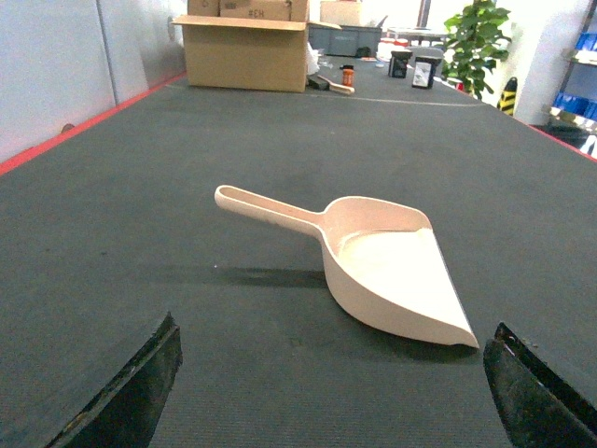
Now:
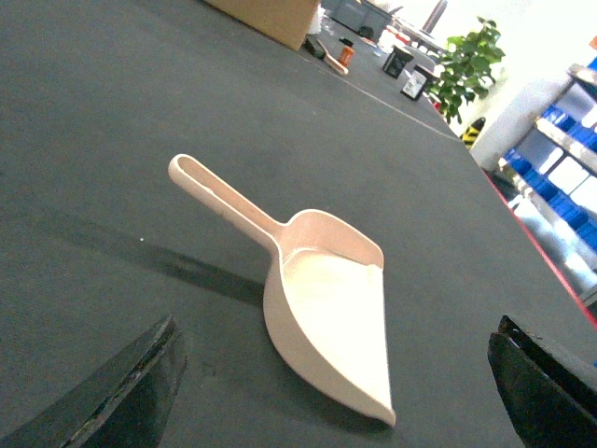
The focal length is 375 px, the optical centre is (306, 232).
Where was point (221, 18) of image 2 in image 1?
[231, 93]
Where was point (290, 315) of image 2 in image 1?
[346, 276]
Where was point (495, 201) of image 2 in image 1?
[543, 141]
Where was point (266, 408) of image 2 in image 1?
[353, 358]
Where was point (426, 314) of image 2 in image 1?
[490, 254]
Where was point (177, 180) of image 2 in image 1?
[224, 205]
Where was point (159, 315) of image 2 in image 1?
[245, 314]
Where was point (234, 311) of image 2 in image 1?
[305, 296]
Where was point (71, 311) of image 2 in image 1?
[178, 326]
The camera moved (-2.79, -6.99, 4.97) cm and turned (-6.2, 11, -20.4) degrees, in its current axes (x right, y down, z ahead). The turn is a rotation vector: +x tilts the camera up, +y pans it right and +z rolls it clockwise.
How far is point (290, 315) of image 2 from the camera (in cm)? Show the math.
Match in image 1: (346, 276)
Lens distortion: small
With the camera's turn undone = (346, 276) rotated by (6.2, -11, 20.4) degrees = (265, 234)
Parallax in y = 234 - 315 = -81 px
Pixels from centre = 234 - 232 = 2 px
Depth = (focal length * move down - pixels from centre * move ahead) / parallax = (375 * (-6.99) - 2 * 4.97) / (-81) = (-2621.25 - 9.94) / (-81) = -2631.19 / (-81) = 32.5 cm
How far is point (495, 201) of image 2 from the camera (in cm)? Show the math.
Match in image 1: (543, 141)
Lens distortion: small
With the camera's turn undone = (543, 141) rotated by (6.2, -11, 20.4) degrees = (478, 179)
Parallax in y = 179 - 201 = -22 px
Pixels from centre = 179 - 232 = -53 px
Depth = (focal length * move down - pixels from centre * move ahead) / parallax = (375 * (-6.99) - (-53) * 4.97) / (-22) = (-2621.25 - (-263.41)) / (-22) = -2357.84 / (-22) = 107.2 cm
